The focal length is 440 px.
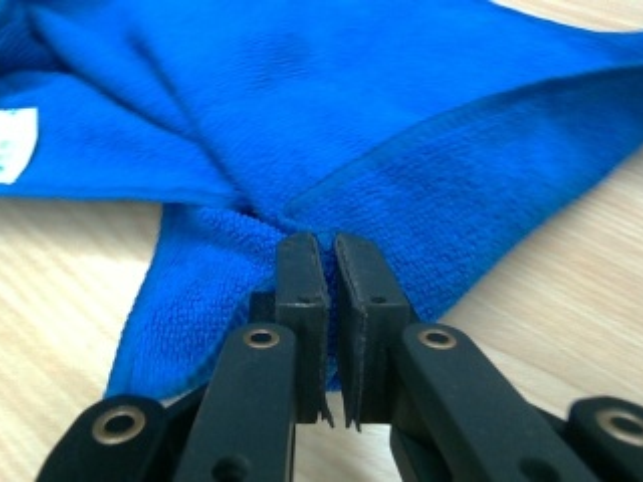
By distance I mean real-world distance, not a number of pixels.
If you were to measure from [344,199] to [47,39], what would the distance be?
0.153m

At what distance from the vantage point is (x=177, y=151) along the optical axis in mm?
153

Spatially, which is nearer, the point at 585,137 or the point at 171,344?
the point at 171,344

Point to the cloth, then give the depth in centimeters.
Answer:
(340, 111), 16.1 centimeters

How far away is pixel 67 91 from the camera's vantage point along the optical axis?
16.7 centimetres

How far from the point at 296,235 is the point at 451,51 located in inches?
4.83

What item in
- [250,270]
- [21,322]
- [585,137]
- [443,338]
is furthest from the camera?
[585,137]

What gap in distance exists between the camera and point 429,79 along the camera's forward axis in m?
0.174

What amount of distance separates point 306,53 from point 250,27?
0.094 ft

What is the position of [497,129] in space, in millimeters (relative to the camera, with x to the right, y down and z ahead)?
(59, -38, 153)

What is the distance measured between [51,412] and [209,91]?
0.120 meters

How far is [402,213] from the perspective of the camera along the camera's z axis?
0.412ft

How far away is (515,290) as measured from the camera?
139mm

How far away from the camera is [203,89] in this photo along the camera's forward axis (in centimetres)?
16.3

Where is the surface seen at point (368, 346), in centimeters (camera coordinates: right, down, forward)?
(0.8, 1.8, 7.7)

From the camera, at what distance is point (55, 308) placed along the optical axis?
0.134 meters

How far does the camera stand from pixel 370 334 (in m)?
0.076

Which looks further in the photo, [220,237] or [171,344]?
[220,237]
